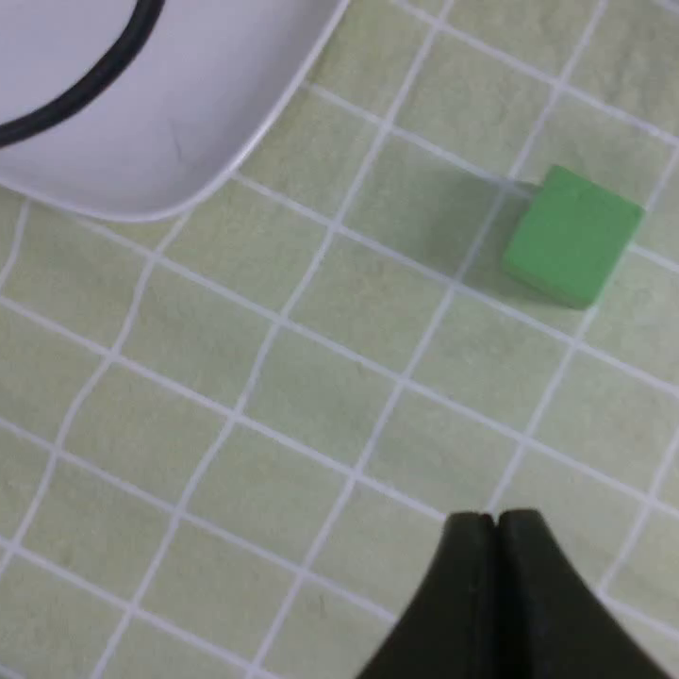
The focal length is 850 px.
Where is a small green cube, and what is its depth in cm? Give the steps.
Position in the image: (578, 224)
Edge pixels: (525, 214), (616, 262)
Apparent size = √((616 − 525)² + (262 − 214)²) = 103 px
Real size ≈ 3.3 cm
Distance from the camera = focal length × real size / apparent size = 850 × 3.3 / 103 = 27.2 cm
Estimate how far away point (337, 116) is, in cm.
30.8
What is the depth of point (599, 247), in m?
0.27
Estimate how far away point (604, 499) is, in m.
0.30
